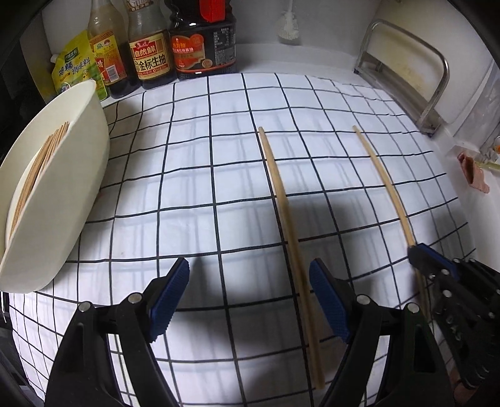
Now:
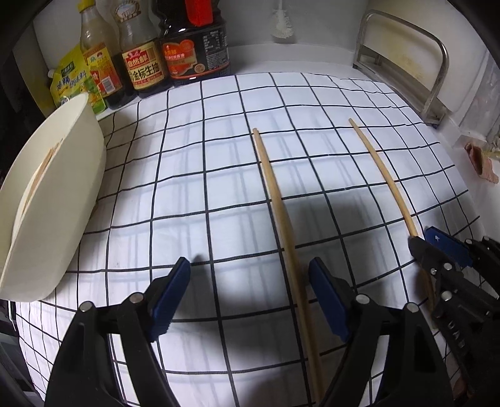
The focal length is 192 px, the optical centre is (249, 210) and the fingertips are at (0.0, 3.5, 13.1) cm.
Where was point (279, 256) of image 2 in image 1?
[283, 249]
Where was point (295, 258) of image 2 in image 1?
[297, 251]
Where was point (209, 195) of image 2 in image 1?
[217, 189]
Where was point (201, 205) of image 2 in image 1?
[209, 198]
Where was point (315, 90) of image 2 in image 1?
[318, 94]
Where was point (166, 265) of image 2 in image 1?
[173, 255]
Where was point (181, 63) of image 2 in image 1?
[189, 57]
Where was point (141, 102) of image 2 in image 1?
[146, 93]
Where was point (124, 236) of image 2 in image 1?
[129, 226]
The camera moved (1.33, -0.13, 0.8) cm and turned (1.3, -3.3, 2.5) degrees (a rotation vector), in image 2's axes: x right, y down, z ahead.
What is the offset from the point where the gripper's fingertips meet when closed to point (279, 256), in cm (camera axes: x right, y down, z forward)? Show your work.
Match in image 1: (283, 249)
Lens distortion: small
Without the rotation = (283, 249) rotated by (-1.3, 3.3, -2.5) degrees = (297, 252)
Parallax in x = 297 - 279 = 18 px
Pixels from centre = 297 - 249 = 48 px
Depth = (focal length · move right - pixels from centre · move ahead) / parallax = (192 · 1.33 - 48 · 0.8) / 18 = (255.36 - 38.4) / 18 = 216.96 / 18 = 12.1 cm
Right of the camera = (x - centre x) · depth / focal length = (279 - 249) · 12.1 / 192 = 1.9 cm
Down from the camera = (y - centre y) · depth / focal length = (256 - 210) · 12.1 / 192 = 2.9 cm
From the fingertips = (right, down, depth) - fingertips = (1.9, 2.9, 12.1) - (0.0, 3.5, 13.1) = (1.9, -0.6, -1.0) cm
Between the fingers? yes
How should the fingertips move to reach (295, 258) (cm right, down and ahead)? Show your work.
Match in image 1: (297, 251)
Lens distortion: small
Without the rotation = (297, 251) rotated by (-1.3, 3.3, -2.5) degrees = (311, 254)
Parallax in x = 311 - 295 = 16 px
Pixels from centre = 311 - 249 = 62 px
Depth = (focal length · move right - pixels from centre · move ahead) / parallax = (192 · 1.33 - 62 · 0.8) / 16 = (255.36 - 49.6) / 16 = 205.76 / 16 = 12.9 cm
Right of the camera ≈ 3.2 cm
Down from the camera ≈ 3.4 cm
From the fingertips = (right, down, depth) - fingertips = (3.2, 3.4, 12.9) - (0.0, 3.5, 13.1) = (3.2, -0.1, -0.2) cm
Between the fingers? maybe
